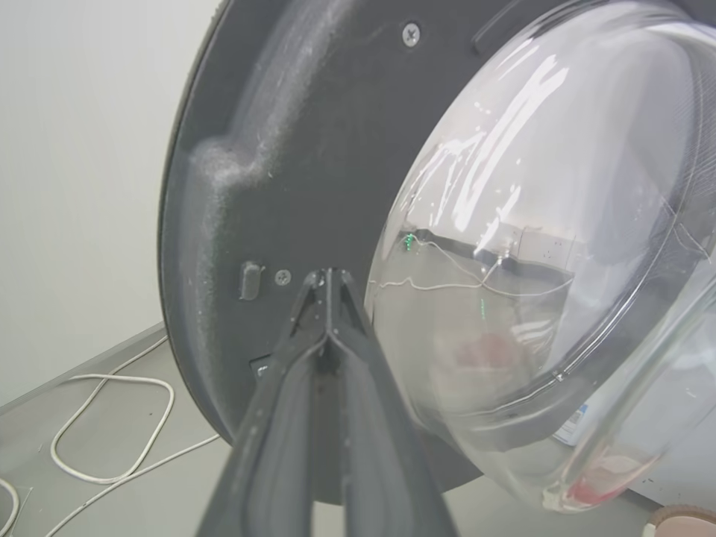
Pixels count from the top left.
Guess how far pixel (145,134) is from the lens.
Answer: 614 millimetres
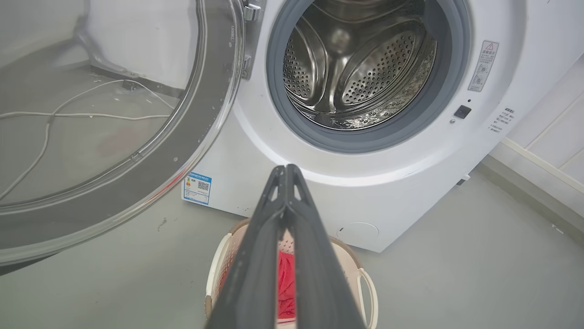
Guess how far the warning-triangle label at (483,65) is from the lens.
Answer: 362 millimetres
